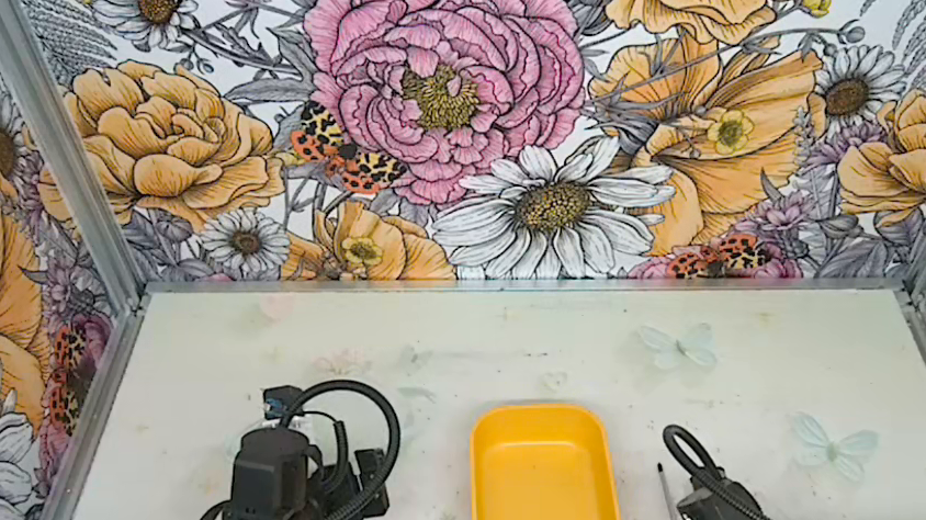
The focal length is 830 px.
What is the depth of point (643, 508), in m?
1.00
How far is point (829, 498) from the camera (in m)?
1.01
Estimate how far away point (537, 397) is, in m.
1.11
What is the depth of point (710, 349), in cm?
117.1
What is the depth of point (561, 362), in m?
1.15
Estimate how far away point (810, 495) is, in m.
1.02
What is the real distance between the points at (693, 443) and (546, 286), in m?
0.51
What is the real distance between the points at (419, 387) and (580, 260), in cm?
32.6
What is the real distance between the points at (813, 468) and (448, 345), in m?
0.51
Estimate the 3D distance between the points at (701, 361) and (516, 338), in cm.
26.0
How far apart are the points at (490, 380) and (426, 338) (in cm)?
12.1
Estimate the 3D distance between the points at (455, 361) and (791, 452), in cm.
45.6
